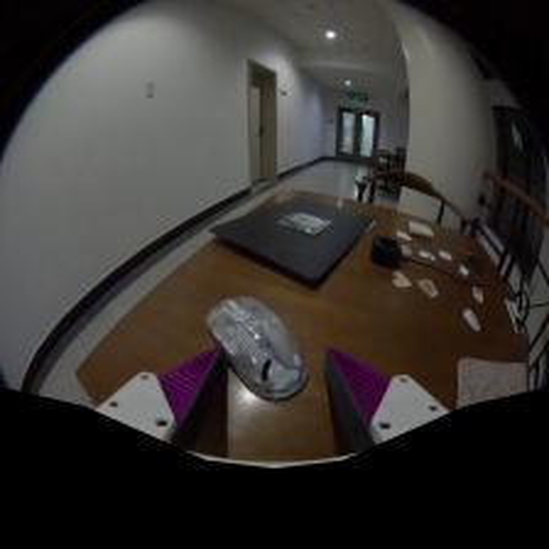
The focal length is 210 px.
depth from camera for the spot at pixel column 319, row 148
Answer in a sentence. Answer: The camera is 5.47 m from the spot at pixel column 319, row 148.
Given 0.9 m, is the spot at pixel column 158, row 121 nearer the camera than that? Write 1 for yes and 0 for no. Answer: 0
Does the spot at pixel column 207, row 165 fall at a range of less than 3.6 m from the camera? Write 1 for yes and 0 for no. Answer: 1
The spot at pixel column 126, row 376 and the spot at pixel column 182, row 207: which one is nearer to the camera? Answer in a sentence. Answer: The nearer one is the spot at pixel column 126, row 376.
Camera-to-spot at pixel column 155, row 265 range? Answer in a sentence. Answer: That's 1.69 m.
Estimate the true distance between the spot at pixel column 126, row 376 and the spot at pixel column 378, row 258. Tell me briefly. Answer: 0.40 m or so.
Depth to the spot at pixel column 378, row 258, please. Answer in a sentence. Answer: I'd estimate 0.33 m.
